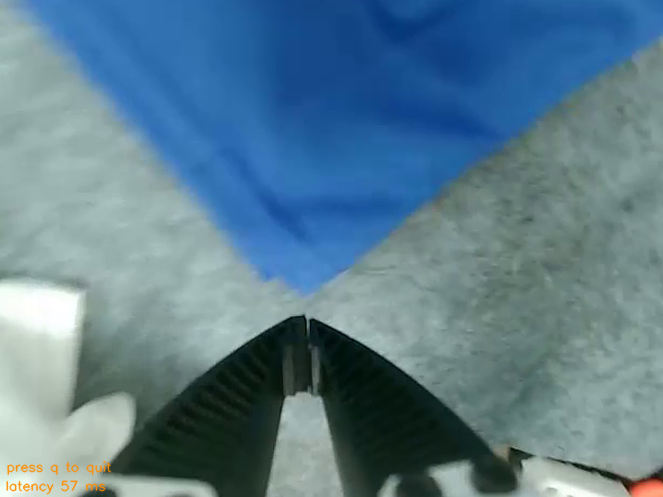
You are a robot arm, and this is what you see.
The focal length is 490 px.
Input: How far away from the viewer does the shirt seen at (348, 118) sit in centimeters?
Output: ~17.4cm
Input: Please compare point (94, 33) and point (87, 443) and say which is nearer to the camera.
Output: point (94, 33)
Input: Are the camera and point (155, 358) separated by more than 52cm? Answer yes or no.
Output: no
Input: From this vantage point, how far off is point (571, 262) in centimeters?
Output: ~19.3cm
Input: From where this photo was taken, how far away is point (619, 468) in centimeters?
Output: ~22.9cm
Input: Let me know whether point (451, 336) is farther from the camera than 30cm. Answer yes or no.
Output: no
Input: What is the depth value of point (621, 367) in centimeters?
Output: ~21.0cm
